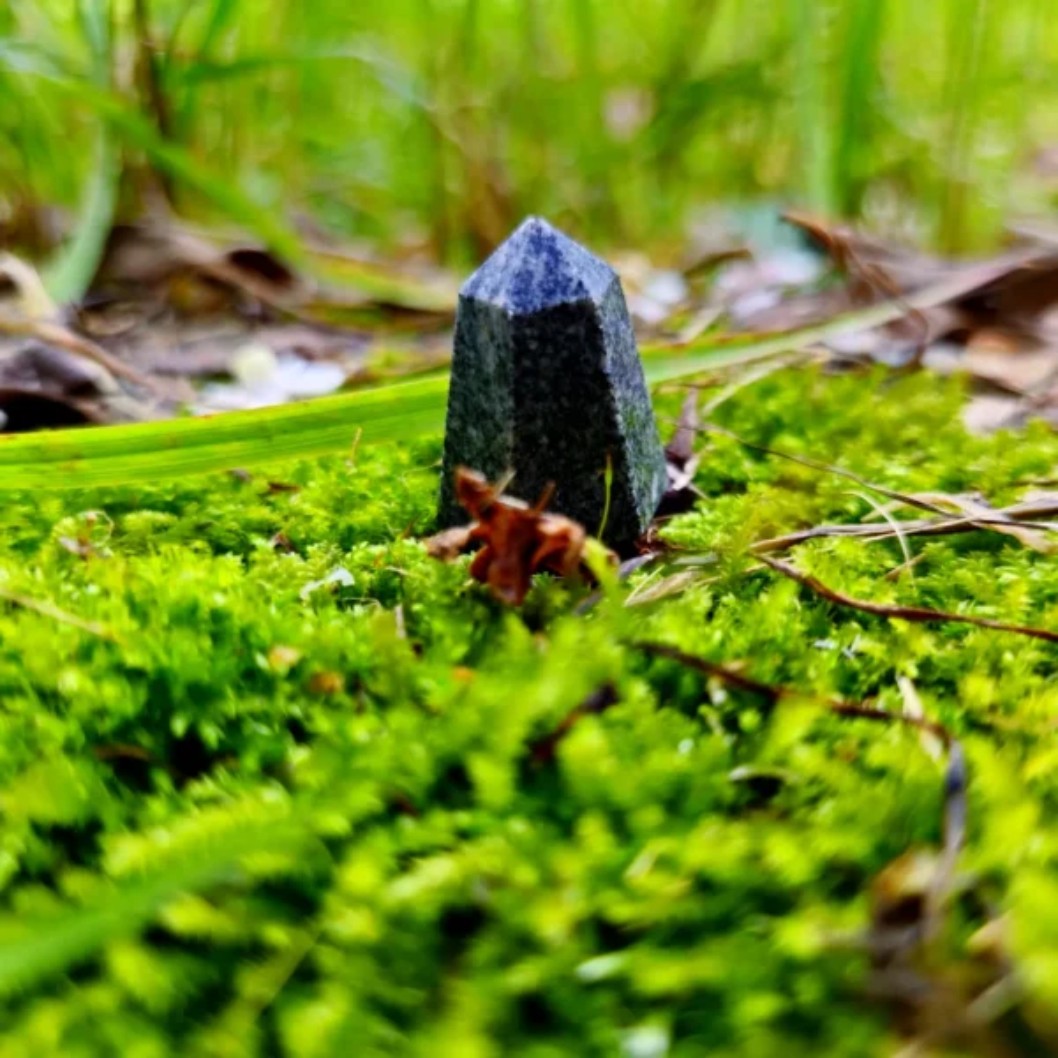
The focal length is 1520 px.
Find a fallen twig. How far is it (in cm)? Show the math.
Pixel: (900, 609)
Endpoints: (759, 556), (1055, 640)
Span in pixels = √((1055 - 759)² + (640 - 556)²) = 308 px
Real span ≈ 4.6 cm
Depth = focal length · real span / span in pixels = 1520 · 4.6 / 308 = 22.7 cm
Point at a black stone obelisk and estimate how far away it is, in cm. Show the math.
Pixel: (552, 387)
Endpoints: (514, 235), (609, 542)
Span in pixels = √((609 - 514)² + (542 - 235)²) = 321 px
Real span ≈ 5.2 cm
Depth = focal length · real span / span in pixels = 1520 · 5.2 / 321 = 24.6 cm
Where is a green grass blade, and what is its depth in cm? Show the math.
Pixel: (89, 226)
Endpoints: (64, 304), (108, 126)
Span in pixels = √((108 - 64)² + (304 - 126)²) = 183 px
Real span ≈ 4.6 cm
Depth = focal length · real span / span in pixels = 1520 · 4.6 / 183 = 38.2 cm
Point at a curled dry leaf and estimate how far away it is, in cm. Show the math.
Pixel: (510, 538)
Endpoints: (447, 529), (582, 568)
Span in pixels = √((582 - 447)² + (568 - 529)²) = 141 px
Real span ≈ 2.1 cm
Depth = focal length · real span / span in pixels = 1520 · 2.1 / 141 = 22.6 cm
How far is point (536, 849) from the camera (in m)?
0.187
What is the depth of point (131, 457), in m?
0.256
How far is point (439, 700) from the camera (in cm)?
20.3
